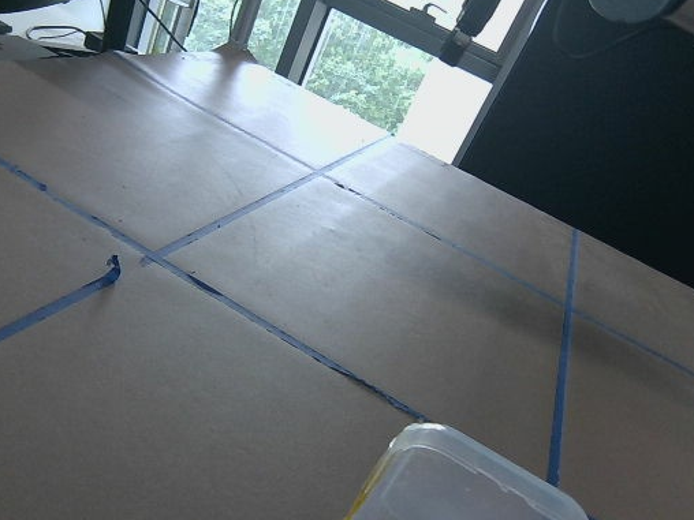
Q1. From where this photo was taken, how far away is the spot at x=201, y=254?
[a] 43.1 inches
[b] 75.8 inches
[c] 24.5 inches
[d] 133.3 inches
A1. c

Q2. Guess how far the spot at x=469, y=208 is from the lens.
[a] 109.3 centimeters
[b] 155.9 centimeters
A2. a

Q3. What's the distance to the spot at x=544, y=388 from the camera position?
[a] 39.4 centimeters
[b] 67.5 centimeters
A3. b

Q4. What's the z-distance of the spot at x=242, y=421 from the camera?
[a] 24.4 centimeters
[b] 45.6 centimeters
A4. b

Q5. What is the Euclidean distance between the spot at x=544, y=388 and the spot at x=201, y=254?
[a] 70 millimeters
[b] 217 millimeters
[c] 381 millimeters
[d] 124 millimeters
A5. c

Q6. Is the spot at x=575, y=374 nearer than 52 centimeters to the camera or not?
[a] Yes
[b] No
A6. b

